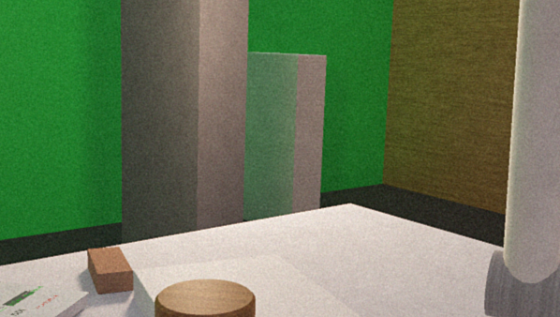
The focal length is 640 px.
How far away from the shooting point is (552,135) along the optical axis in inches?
17.50

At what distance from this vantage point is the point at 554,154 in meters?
0.449

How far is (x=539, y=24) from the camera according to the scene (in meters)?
0.425

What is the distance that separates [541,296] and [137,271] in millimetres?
458

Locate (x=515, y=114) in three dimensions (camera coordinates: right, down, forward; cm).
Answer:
(17.0, -3.1, 45.9)

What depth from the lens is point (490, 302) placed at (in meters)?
0.497

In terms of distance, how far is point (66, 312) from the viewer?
69.4cm

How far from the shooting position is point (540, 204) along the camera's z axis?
1.514ft

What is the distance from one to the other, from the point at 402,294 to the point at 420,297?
0.078ft

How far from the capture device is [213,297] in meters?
0.419

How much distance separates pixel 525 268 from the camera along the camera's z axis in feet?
1.577

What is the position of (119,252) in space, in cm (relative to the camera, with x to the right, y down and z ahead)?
(-21.0, 12.3, 84.7)
